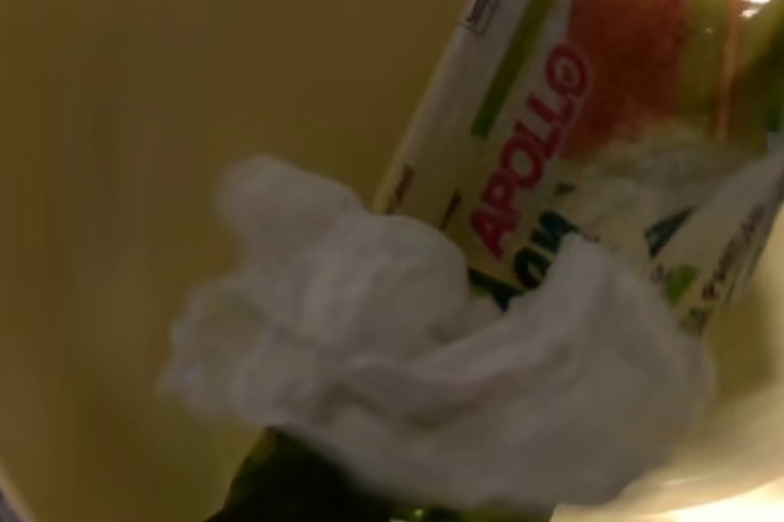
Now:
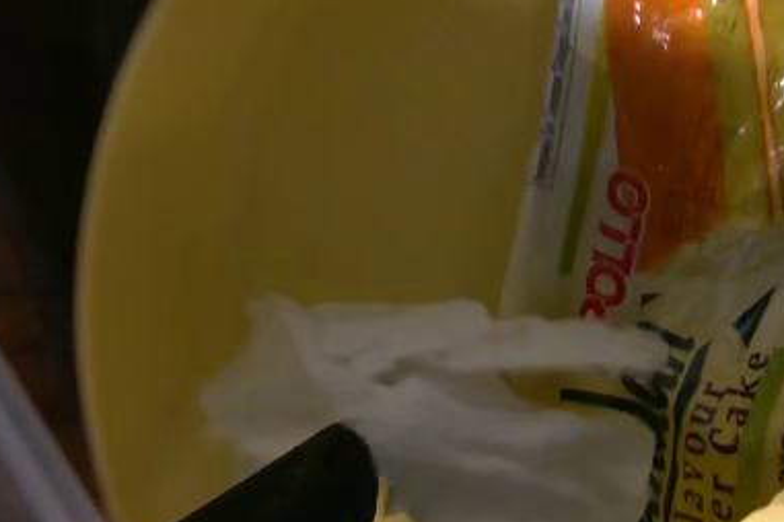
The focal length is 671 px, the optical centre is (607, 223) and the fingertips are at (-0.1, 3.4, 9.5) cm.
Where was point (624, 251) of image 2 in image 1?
[550, 132]
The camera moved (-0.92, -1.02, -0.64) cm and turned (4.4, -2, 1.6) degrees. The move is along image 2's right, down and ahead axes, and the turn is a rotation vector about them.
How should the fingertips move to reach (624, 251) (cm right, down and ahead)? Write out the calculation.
In image 1: (550, 132)
Lens distortion: small
Without the rotation = (550, 132) rotated by (-4.4, 2, -1.6) degrees = (572, 185)
Disparity in y = 185 - 251 = -66 px
Pixels from centre = 185 - 223 = -38 px
Depth = (focal length · move down - pixels from centre · move ahead) / disparity = (671 · (-1.02) - (-38) · (-0.64)) / (-66) = (-684.42 - 24.32) / (-66) = -708.74 / (-66) = 10.7 cm
Right of the camera = (x - centre x) · depth / focal length = (624 - 607) · 10.7 / 671 = 0.3 cm
Down from the camera = (y - centre y) · depth / focal length = (251 - 223) · 10.7 / 671 = 0.4 cm
From the fingertips = (right, down, depth) - fingertips = (0.3, 0.4, 10.7) - (-0.1, 3.4, 9.5) = (0.4, -3.0, 1.2) cm
Would the fingertips close on that exact spot? no
